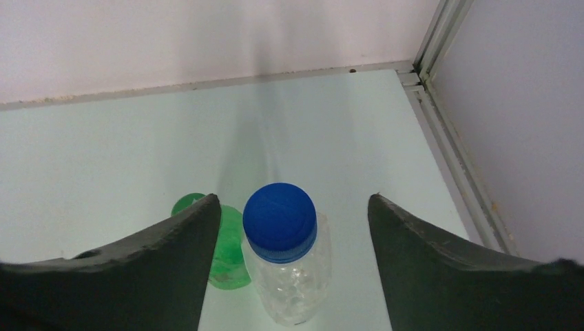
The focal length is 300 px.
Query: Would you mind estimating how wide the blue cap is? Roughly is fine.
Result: approximately 0.03 m
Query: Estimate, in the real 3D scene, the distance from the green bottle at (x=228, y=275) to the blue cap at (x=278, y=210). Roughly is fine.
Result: approximately 0.15 m
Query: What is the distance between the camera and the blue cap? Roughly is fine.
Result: approximately 0.12 m
